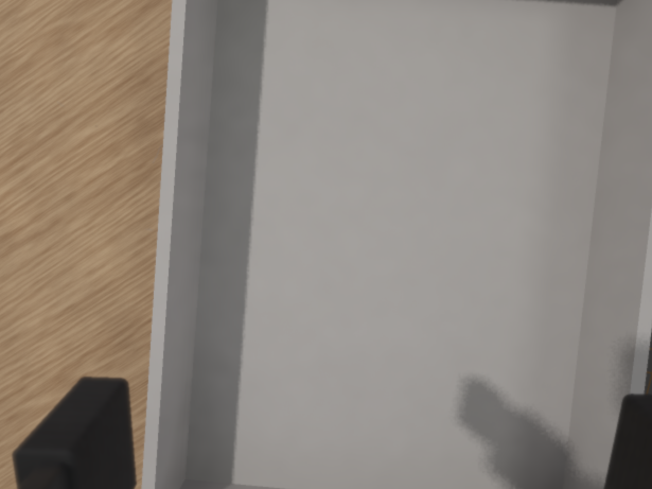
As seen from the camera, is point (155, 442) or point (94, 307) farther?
point (94, 307)

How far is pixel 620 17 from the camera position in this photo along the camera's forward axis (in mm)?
264

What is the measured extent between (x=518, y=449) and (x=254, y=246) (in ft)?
0.60

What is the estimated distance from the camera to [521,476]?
0.28 metres

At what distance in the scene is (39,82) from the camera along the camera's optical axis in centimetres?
28.6

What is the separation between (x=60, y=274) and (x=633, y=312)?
0.972 ft

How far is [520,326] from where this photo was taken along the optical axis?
0.28m

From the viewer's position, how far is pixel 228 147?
0.28m

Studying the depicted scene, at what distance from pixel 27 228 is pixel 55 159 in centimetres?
4.3

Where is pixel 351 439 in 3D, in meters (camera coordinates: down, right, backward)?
(0.109, 0.014, -0.285)

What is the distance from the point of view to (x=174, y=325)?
0.25 metres

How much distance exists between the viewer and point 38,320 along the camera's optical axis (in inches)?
11.51

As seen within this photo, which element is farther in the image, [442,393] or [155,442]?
[442,393]

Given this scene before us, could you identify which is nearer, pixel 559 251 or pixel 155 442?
pixel 155 442

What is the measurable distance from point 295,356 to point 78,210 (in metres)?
0.15

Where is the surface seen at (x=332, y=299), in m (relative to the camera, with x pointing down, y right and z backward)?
(0.030, 0.004, -0.282)

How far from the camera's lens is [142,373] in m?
0.29

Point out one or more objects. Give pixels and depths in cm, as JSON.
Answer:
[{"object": "bin", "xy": [403, 245], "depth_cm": 27.9}]
